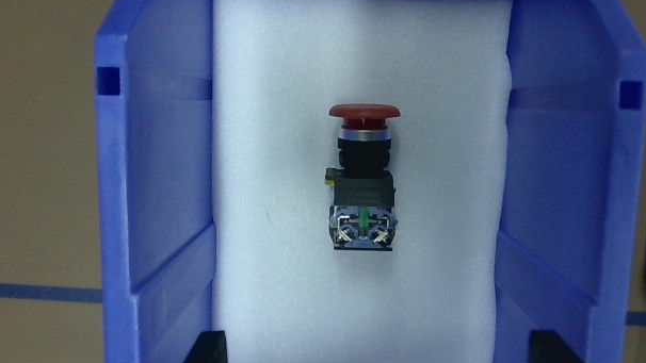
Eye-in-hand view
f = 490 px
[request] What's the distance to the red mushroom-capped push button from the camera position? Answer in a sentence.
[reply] Measured from the camera, the red mushroom-capped push button is 10.0 inches away.
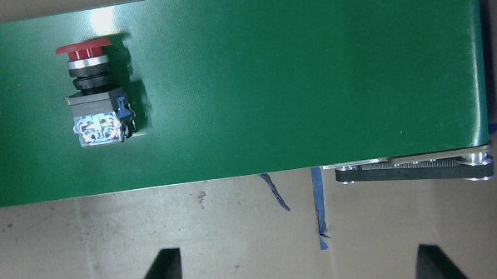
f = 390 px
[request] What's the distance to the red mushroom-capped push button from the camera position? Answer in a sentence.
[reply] Measured from the camera, the red mushroom-capped push button is 11.6 inches away.
